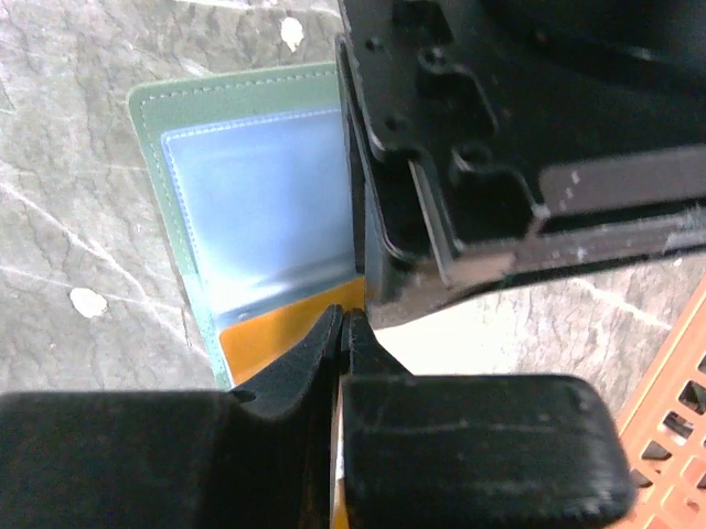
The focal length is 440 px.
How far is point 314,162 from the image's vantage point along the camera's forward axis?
139 millimetres

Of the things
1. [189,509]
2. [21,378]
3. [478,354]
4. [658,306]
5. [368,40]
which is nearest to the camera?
[189,509]

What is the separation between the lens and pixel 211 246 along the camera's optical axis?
13.7 cm

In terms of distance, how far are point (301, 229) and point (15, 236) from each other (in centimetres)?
8.3

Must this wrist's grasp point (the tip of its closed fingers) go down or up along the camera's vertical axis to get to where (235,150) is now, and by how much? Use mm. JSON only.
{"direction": "up", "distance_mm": 50}

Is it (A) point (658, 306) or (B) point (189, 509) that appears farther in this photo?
(A) point (658, 306)

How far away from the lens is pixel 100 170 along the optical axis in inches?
4.99

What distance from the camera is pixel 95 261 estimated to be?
0.135 metres

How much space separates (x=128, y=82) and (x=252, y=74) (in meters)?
0.035

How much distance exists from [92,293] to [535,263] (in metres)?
0.135

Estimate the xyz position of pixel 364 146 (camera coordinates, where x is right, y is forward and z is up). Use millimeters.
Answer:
(1, 73, 19)

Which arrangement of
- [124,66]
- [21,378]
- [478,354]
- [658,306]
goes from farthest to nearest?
[658,306], [478,354], [21,378], [124,66]

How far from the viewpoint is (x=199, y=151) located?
128 mm

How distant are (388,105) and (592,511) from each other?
56 mm

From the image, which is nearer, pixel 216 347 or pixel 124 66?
pixel 124 66

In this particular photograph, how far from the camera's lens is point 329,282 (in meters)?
0.152

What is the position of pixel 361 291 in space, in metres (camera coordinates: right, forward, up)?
(0.000, 0.150, -0.010)

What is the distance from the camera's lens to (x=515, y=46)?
6.5 cm

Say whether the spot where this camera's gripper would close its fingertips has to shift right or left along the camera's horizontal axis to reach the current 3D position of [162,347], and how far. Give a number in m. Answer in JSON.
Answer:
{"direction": "left", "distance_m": 0.067}

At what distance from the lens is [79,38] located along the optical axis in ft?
0.375

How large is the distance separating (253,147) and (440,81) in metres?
0.081

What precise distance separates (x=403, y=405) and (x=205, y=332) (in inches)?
5.37

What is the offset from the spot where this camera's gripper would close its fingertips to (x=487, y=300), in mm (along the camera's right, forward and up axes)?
(59, 45, -1)

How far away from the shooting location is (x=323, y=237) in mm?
147

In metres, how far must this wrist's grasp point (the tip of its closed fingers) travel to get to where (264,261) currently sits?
0.034

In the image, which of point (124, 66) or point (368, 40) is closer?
point (368, 40)

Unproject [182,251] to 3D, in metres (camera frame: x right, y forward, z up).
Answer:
(-0.058, 0.140, 0.003)
